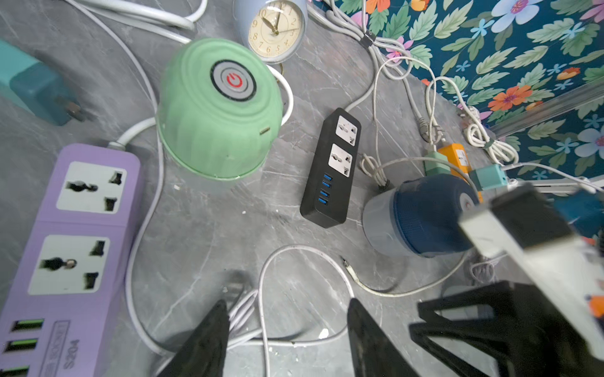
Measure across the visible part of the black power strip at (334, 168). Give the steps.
True span: about 16.0 cm
Endpoints: (319, 225), (349, 114)
Span in pixels = sqrt((349 - 319)^2 + (225 - 114)^2) = 115 px
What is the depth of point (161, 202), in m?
0.196
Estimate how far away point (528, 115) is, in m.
0.605
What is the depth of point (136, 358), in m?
0.159
